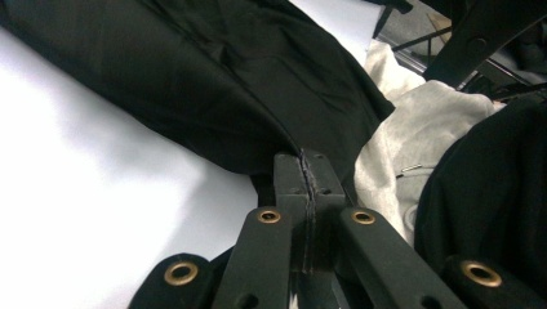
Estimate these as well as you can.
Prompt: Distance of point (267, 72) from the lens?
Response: about 0.169 m

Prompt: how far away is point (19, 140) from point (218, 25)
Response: about 0.120 m

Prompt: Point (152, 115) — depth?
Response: about 0.138 m

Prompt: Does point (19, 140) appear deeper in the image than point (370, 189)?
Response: no

